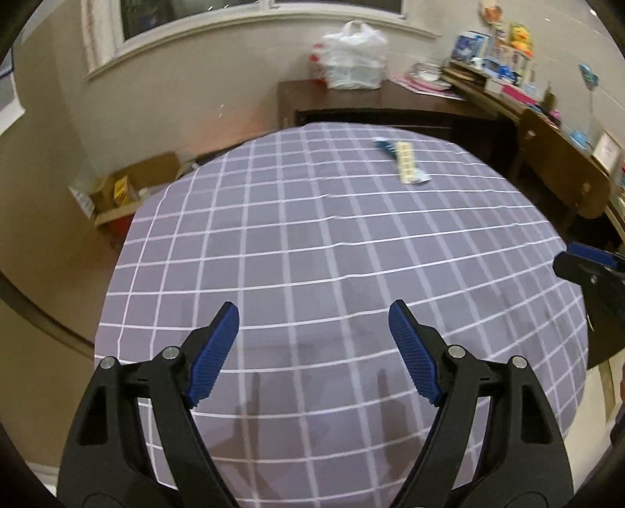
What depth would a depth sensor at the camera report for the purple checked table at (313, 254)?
20.9 cm.

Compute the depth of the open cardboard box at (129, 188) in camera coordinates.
85.6 cm.

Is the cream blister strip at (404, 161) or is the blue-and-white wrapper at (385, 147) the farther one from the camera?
The blue-and-white wrapper.

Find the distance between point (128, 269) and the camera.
19.1 cm.

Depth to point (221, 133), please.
96.0 cm.

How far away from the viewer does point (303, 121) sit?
61.3 cm.

